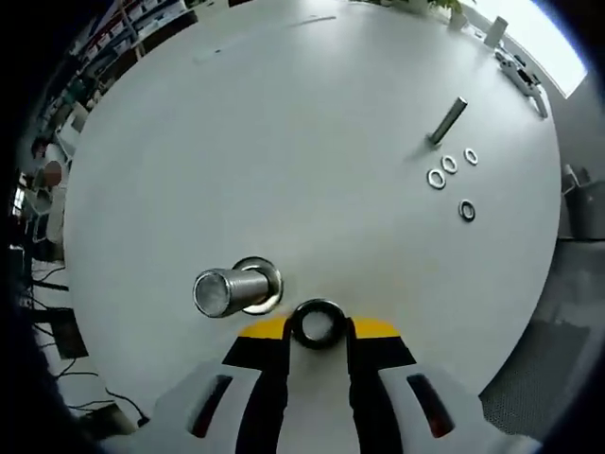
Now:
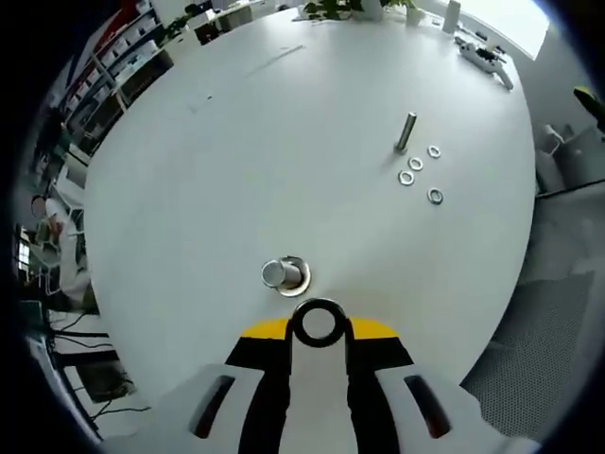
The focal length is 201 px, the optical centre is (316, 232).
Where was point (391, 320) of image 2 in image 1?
hidden
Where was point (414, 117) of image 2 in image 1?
[464, 104]
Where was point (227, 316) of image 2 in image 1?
[177, 310]
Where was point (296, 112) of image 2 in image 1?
[313, 74]
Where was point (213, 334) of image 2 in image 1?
[161, 327]
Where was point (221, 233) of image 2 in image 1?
[187, 203]
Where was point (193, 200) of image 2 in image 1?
[167, 157]
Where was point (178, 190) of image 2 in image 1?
[156, 145]
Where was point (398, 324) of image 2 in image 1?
hidden
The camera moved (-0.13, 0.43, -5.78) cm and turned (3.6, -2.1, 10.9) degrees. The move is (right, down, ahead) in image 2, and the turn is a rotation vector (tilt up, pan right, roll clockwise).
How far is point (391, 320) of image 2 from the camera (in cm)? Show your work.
Same point in image 1: hidden, so can't triangulate
Depth ~ 17.2 cm
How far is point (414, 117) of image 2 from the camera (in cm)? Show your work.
Same point in image 1: (464, 104)
Lens distortion: too large to triangulate
Depth ~ 15.1 cm
